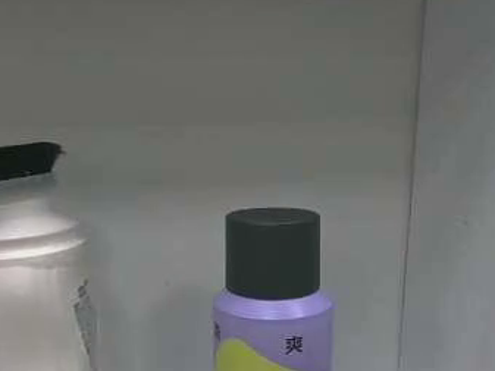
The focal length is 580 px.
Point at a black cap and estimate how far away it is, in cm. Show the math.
Pixel: (272, 244)
Edge pixels: (226, 254), (319, 254)
Apparent size = 319 − 226 = 93 px
Physical size ≈ 3.2 cm
Depth = focal length × physical size / apparent size = 580 × 3.2 / 93 = 20.0 cm
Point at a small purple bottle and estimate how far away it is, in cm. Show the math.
Pixel: (272, 307)
Edge pixels: (215, 329), (331, 329)
Apparent size = 331 − 215 = 116 px
Physical size ≈ 4.1 cm
Depth = focal length × physical size / apparent size = 580 × 4.1 / 116 = 20.5 cm
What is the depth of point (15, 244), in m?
0.190
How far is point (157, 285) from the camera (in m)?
0.271
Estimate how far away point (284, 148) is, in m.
0.267
